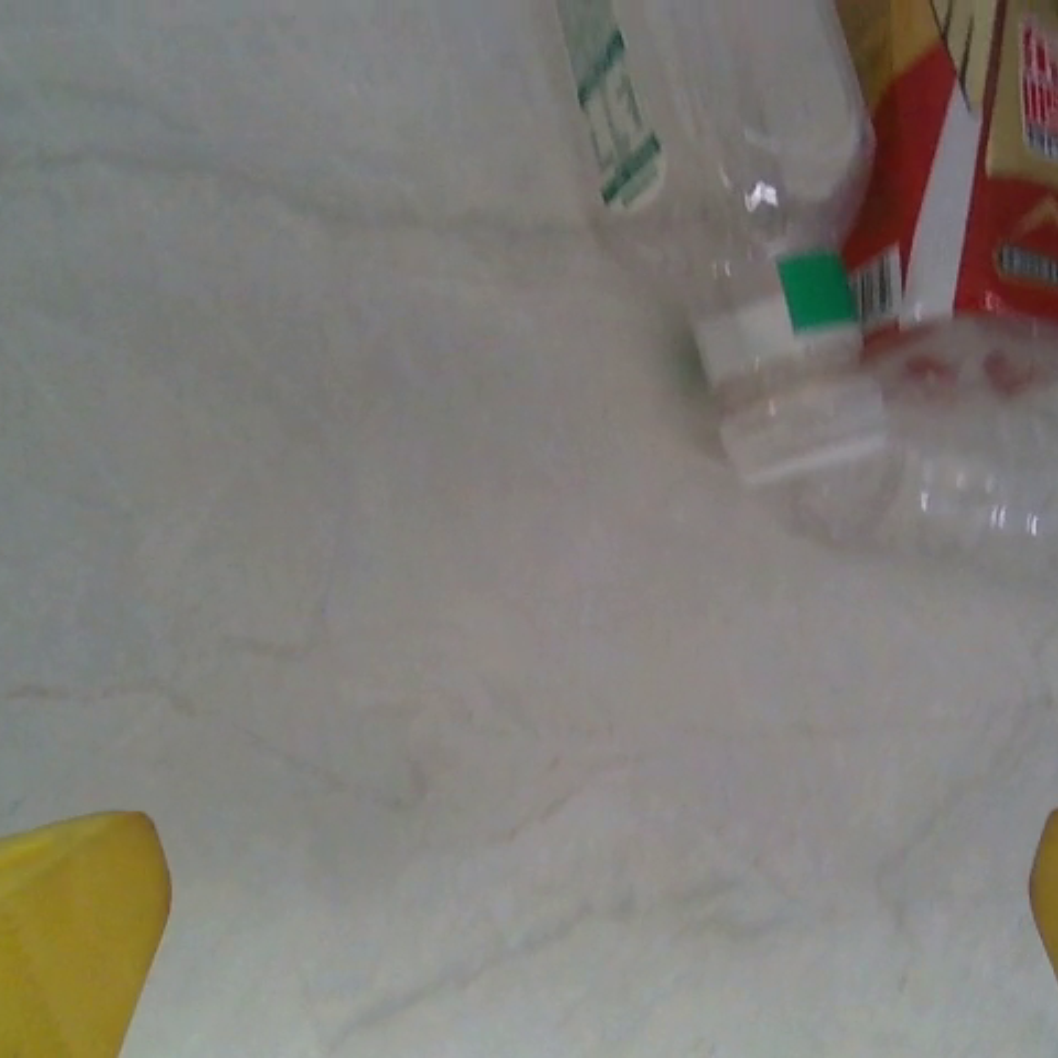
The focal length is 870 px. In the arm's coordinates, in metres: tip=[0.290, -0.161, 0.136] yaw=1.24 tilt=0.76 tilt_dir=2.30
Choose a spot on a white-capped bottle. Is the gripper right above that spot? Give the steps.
White-capped bottle: pixel (1023, 503)
Spot straight below the gripper: (382, 776)
Gap right in the picture: about 0.154 m
Gap up in the picture: about 0.066 m
Picture right, in the arm's axes = (cos(yaw), sin(yaw)) = (cos(1.24), sin(1.24)) = (0.325, 0.946)
Picture up, in the arm's axes = (-sin(yaw), cos(yaw)) = (-0.946, 0.325)
Move = gap right * picture right + gap up * picture up = 0.154 * (0.325, 0.946) + 0.066 * (-0.946, 0.325) = (-0.012, 0.167) m
Target = tip + move = (0.290, -0.161) + (-0.012, 0.167) = (0.278, 0.006) m
Distance to move = sqrt((-0.012)^2 + 0.167^2) = 0.167 m
Lined up (within 0.02 m)? 0.167 >= 0.02, so no
